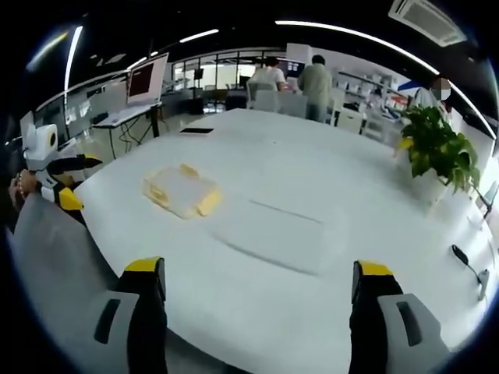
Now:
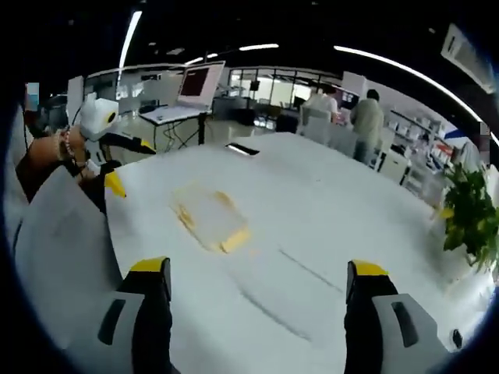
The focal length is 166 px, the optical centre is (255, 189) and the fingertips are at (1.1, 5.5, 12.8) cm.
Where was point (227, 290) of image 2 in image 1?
[213, 248]
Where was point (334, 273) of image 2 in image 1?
[311, 210]
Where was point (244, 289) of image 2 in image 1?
[228, 242]
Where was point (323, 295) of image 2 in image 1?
[306, 230]
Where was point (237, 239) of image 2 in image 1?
[212, 202]
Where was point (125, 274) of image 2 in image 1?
[120, 274]
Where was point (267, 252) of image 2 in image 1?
[241, 206]
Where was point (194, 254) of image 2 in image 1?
[174, 226]
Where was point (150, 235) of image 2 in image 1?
[129, 226]
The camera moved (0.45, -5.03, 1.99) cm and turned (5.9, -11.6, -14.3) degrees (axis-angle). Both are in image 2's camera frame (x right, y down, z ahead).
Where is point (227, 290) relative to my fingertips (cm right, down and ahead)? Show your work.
Match in image 1: (213, 248)
Lens distortion: too large to triangulate
Depth by eye ≈ 21.1 cm
Right of the camera ≈ -4.2 cm
Down from the camera ≈ 15.0 cm
Offset = (right, down, depth) - fingertips = (-4.2, 15.0, 21.1) - (1.1, 5.5, 12.8) = (-5.3, 9.5, 8.3) cm
Between the fingers? no
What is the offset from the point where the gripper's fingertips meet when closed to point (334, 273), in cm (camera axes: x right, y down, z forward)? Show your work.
Match in image 1: (311, 210)
Lens distortion: too large to triangulate
Depth by eye ≈ 25.6 cm
Right of the camera ≈ 14.9 cm
Down from the camera ≈ 15.7 cm
Offset = (right, down, depth) - fingertips = (14.9, 15.7, 25.6) - (1.1, 5.5, 12.8) = (13.8, 10.2, 12.8) cm
Between the fingers? no
